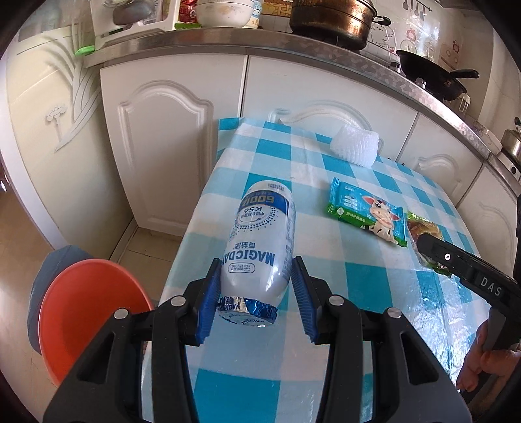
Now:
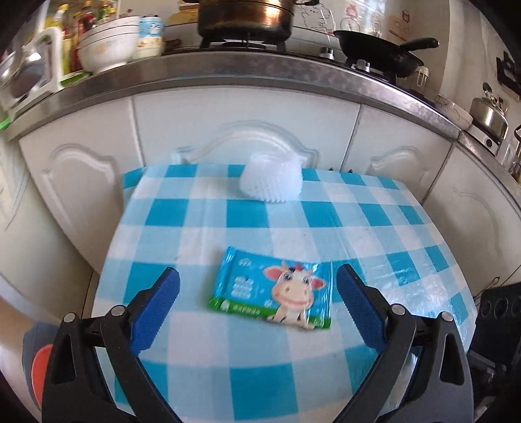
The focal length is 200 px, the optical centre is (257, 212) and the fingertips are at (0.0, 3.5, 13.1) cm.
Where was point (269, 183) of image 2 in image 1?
[356, 147]
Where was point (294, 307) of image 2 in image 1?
[385, 224]
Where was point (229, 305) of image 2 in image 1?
[343, 211]
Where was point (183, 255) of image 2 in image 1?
[296, 177]
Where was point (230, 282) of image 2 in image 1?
[340, 198]
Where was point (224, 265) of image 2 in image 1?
[333, 188]
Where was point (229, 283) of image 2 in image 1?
[339, 199]
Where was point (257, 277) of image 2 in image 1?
[359, 199]
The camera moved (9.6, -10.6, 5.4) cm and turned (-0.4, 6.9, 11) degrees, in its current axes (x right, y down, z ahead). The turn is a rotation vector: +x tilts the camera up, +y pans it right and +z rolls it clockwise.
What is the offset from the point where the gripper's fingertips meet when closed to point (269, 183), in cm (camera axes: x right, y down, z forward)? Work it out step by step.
Same point in image 1: (356, 147)
Lens distortion: too large to triangulate
Depth by eye: about 26.6 cm
Right of the camera = (x - centre x) * depth / focal length = (269 - 257) * 26.6 / 200 = 1.6 cm
Down from the camera = (y - centre y) * depth / focal length = (183 - 212) * 26.6 / 200 = -3.9 cm
From the fingertips = (right, down, depth) - fingertips = (1.6, -3.9, 26.6) - (0.0, 3.5, 13.1) = (1.6, -7.4, 13.5) cm
Would the fingertips close on that exact spot? no
